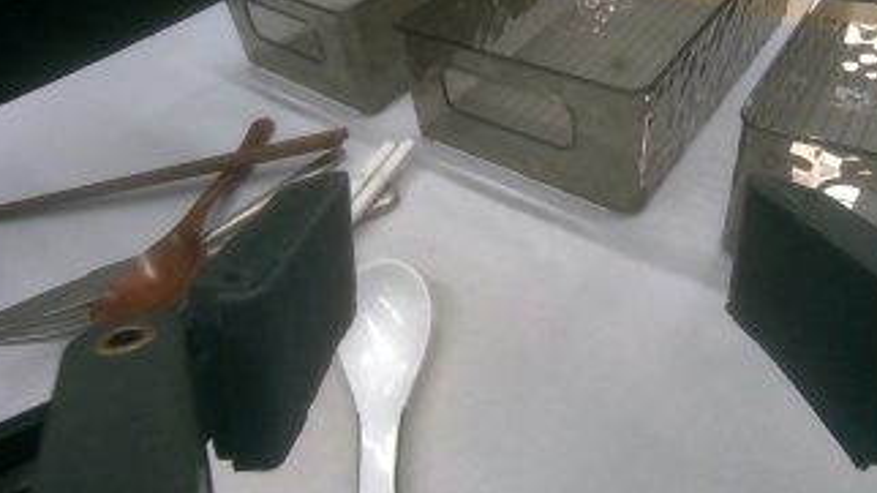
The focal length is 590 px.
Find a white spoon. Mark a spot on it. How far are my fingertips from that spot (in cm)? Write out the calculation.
Where the fingertips would meet: pixel (536, 204), depth: about 11.2 cm
White spoon: pixel (382, 344), depth: about 25.2 cm
Ahead = object depth - fingertip depth = 25.2 - 11.2 = 14.0 cm
Right of the fingertips: about -5.4 cm
Down from the fingertips: about 6.8 cm
Distance = sqrt(ahead^2 + right^2 + down^2) = sqrt(14.0^2 + (-5.4)^2 + 6.8^2) = 16.5 cm
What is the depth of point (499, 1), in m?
0.40
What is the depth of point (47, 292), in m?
0.30
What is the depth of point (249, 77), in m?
0.46
